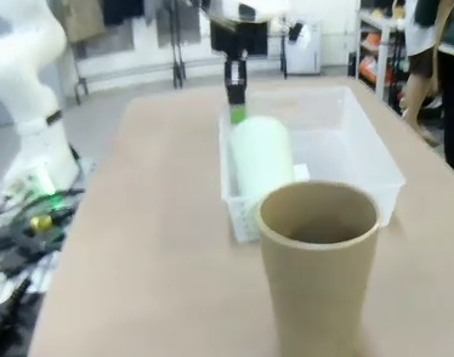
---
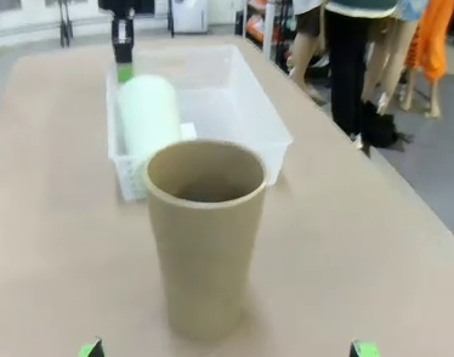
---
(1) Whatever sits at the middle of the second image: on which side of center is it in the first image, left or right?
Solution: Right
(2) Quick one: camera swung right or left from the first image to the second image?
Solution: Right
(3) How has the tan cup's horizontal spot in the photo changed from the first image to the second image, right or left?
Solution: Left
